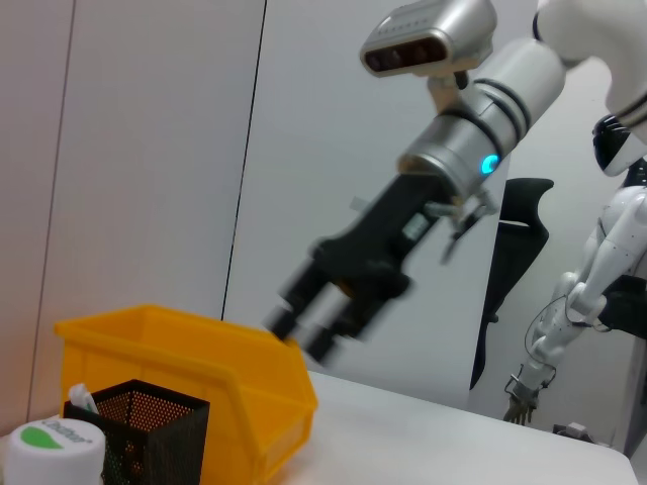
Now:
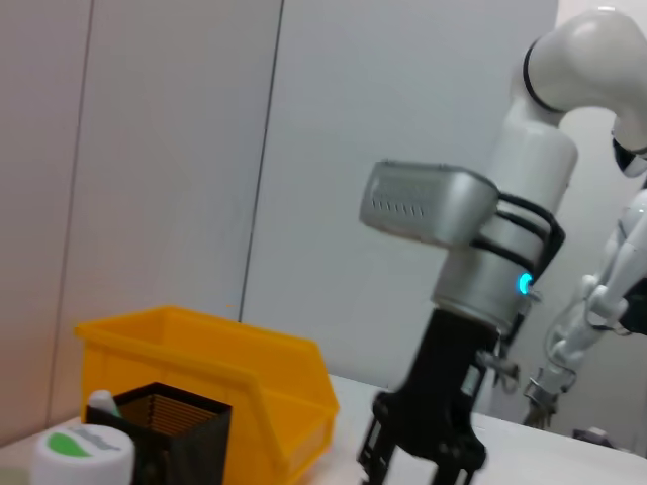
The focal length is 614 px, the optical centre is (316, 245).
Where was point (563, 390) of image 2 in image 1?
[543, 385]
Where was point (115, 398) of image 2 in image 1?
[94, 395]
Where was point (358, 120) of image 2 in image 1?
[339, 120]
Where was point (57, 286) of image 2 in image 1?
[37, 284]
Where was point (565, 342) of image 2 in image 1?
[545, 338]
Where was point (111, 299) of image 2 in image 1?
[92, 297]
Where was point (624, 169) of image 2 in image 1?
[605, 168]
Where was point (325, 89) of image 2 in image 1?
[306, 89]
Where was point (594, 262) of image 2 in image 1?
[575, 260]
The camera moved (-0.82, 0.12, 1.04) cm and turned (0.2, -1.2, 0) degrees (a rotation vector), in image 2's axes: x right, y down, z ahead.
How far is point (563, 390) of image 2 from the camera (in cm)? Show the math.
Match in image 1: (543, 385)
Lens distortion: small
With the camera's turn undone = (543, 385) rotated by (-0.2, 1.2, 0) degrees = (558, 388)
Shift in x = 558 - 563 = -5 px, too small to triangulate
Depth by eye ~ 196.2 cm
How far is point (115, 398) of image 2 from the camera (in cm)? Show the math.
Match in image 1: (94, 395)
Lens distortion: small
With the camera's turn undone = (94, 395) rotated by (-0.2, 1.2, 0) degrees = (108, 396)
Shift in x = 108 - 115 = -7 px, too small to triangulate
Depth by eye ~ 42.9 cm
